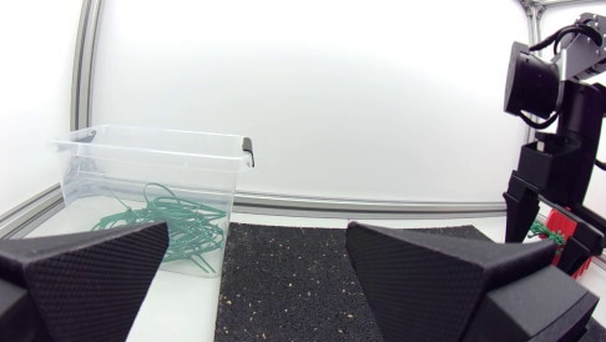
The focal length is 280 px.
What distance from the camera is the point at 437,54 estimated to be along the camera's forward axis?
638 mm

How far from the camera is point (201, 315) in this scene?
28.1 cm

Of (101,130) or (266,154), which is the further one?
(266,154)

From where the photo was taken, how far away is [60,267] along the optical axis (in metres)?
0.040

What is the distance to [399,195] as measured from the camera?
72.0cm

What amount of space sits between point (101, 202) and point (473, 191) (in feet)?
3.068

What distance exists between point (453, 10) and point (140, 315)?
0.928 metres

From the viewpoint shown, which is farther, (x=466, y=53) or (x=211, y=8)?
(x=466, y=53)

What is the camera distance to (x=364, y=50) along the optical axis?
0.601 metres

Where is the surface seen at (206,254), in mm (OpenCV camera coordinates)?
(-124, 111, 346)

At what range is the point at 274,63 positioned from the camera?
0.570 metres

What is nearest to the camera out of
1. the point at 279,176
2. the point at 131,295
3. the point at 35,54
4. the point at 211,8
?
the point at 131,295

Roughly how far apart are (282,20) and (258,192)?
38.6 centimetres

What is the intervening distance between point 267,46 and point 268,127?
177 mm

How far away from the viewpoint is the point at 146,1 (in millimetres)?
470

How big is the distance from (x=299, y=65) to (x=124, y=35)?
404 mm

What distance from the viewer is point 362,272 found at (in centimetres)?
9.8

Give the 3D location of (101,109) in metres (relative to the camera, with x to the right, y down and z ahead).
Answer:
(-0.454, -0.138, 0.513)

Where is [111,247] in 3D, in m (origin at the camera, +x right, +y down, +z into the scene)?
(-0.049, 0.021, 0.060)

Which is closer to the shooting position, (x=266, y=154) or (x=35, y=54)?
(x=35, y=54)

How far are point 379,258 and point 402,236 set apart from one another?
1.3cm

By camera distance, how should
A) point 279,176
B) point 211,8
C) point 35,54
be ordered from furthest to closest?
point 279,176 → point 211,8 → point 35,54

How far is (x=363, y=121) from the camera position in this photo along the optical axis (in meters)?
0.645
